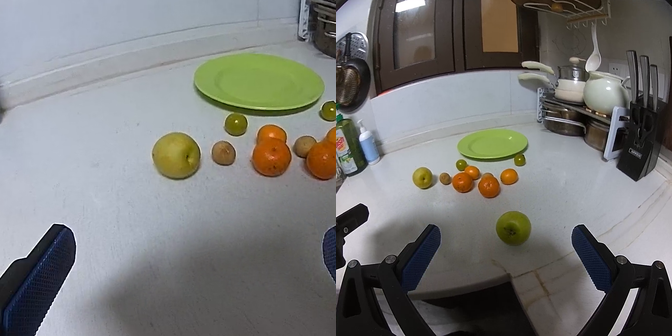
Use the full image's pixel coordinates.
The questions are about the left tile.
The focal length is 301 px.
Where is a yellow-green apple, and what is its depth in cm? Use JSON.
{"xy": [176, 155], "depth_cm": 30.7}
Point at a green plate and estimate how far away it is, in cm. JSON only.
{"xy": [259, 81], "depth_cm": 51.8}
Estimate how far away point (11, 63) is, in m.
0.468
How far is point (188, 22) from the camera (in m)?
0.598
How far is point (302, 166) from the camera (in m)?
0.338
